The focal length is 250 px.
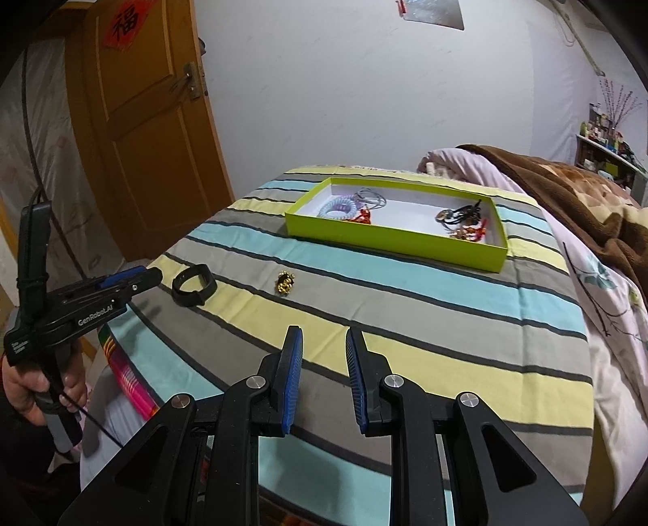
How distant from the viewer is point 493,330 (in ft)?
0.583

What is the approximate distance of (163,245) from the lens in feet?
4.251

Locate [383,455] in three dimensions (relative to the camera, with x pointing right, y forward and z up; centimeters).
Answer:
(3.8, 12.2, -11.5)

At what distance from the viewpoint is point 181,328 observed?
22.4 cm

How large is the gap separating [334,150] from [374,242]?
116.4 cm

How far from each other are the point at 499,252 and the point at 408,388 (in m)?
0.220

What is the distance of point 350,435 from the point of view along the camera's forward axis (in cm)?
13.6

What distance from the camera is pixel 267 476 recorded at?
4.57 inches

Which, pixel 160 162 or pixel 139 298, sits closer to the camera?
pixel 139 298

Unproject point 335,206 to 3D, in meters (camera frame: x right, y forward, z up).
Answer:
(0.021, 0.370, 0.098)

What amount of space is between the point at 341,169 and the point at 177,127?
0.862 meters

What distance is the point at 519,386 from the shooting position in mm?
133

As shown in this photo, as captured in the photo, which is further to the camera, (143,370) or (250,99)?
(250,99)

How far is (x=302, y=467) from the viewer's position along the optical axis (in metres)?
0.121

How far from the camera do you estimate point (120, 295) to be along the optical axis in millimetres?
140

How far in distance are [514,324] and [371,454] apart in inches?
6.68

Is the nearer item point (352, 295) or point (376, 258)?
point (352, 295)

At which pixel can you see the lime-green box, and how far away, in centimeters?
[389,239], 26.8 centimeters
